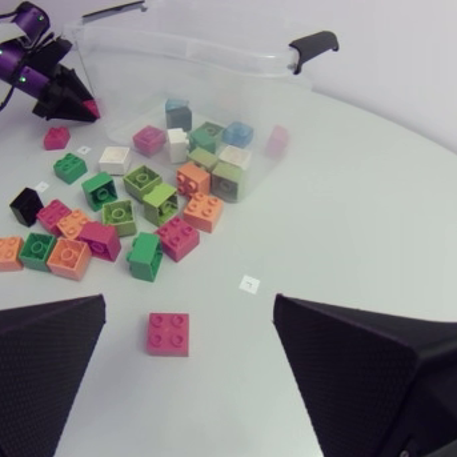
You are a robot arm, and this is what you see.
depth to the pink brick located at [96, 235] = 10.6 inches
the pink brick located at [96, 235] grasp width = 1.6 inches
